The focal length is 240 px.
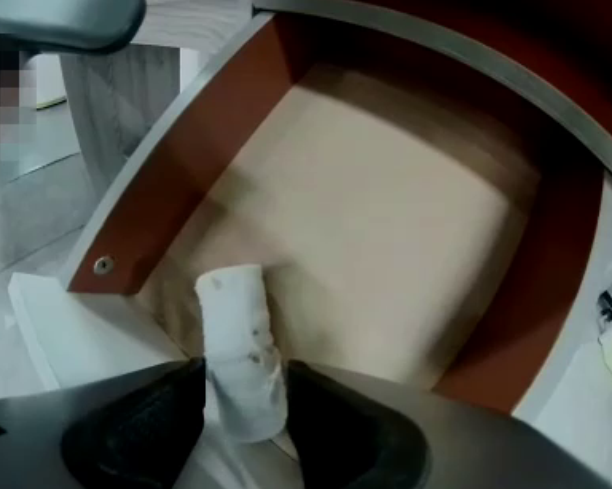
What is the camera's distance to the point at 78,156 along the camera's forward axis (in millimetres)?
496

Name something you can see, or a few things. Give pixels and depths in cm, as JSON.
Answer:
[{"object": "bare pale floor", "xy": [402, 217], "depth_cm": 13.1}]

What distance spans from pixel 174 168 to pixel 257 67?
0.074 metres

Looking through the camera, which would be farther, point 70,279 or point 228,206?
point 228,206

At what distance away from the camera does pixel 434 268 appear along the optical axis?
0.408ft

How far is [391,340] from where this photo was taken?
0.120m

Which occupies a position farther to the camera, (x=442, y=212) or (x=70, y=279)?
(x=442, y=212)

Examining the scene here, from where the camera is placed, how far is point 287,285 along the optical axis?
0.423 ft

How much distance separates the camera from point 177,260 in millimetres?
136

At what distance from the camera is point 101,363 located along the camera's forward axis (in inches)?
2.86

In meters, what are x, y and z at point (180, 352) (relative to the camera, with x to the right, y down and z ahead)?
(-0.072, 0.067, 0.124)

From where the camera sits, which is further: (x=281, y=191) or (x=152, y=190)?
(x=281, y=191)

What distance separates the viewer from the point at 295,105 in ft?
0.491

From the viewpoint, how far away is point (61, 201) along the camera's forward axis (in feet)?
1.671

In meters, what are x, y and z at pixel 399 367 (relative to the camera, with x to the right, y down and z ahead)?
(0.049, 0.061, 0.117)

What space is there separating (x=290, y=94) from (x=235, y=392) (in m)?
0.180

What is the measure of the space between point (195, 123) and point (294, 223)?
0.246 ft

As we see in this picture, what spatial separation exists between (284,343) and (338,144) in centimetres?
11.8
